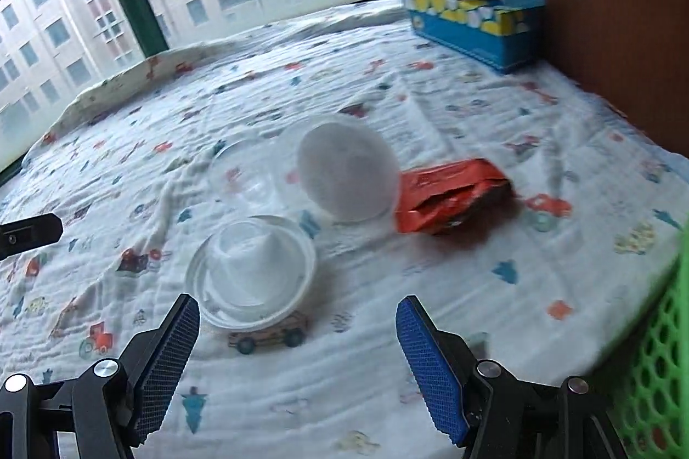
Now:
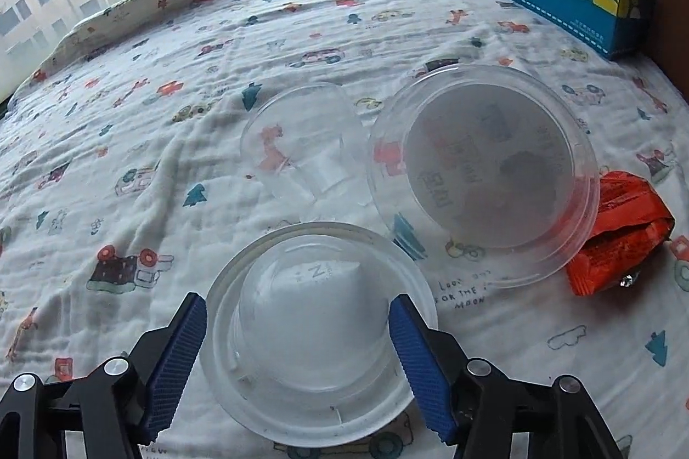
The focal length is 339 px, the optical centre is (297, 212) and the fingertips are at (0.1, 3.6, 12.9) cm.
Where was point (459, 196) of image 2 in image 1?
[331, 191]
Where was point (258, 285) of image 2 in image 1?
[214, 251]
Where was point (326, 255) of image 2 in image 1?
[252, 230]
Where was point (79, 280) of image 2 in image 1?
[109, 271]
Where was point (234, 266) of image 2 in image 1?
[206, 244]
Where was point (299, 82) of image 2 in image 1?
[251, 136]
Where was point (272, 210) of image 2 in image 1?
[231, 217]
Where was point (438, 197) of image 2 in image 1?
[320, 193]
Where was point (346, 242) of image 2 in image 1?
[265, 223]
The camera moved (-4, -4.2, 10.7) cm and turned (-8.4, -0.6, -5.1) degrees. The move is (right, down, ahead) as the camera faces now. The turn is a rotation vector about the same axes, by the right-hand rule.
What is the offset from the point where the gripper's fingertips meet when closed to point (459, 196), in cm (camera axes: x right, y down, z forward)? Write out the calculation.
Same point in image 1: (331, 191)
Lens distortion: too large to triangulate
Depth by eye ≈ 13.5 cm
Right of the camera ≈ 7.0 cm
Down from the camera ≈ -0.7 cm
From the fingertips = (right, down, depth) - fingertips = (7.0, -0.7, 13.5) - (0.1, 3.6, 12.9) = (6.9, -4.3, 0.6) cm
Is that point where the fingertips would close? no
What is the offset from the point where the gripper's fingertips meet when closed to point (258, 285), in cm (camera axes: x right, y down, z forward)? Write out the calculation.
Same point in image 1: (214, 251)
Lens distortion: small
With the camera's turn undone = (214, 251) rotated by (8.4, 0.6, 5.1) degrees = (217, 194)
Shift in y = 194 - 285 = -91 px
Pixels from centre = 194 - 212 = -18 px
Depth = (focal length · move down - pixels from centre · move ahead) / shift = (339 · (-4.2) - (-18) · 10.7) / (-91) = (-1423.8 - (-192.6)) / (-91) = -1231.2 / (-91) = 13.5 cm
Right of the camera = (x - centre x) · depth / focal length = (258 - 297) · 13.5 / 339 = -1.6 cm
Down from the camera = (y - centre y) · depth / focal length = (285 - 212) · 13.5 / 339 = 2.9 cm
From the fingertips = (right, down, depth) - fingertips = (-1.6, 2.9, 13.5) - (0.1, 3.6, 12.9) = (-1.7, -0.7, 0.6) cm
Is that point where the fingertips would close? maybe
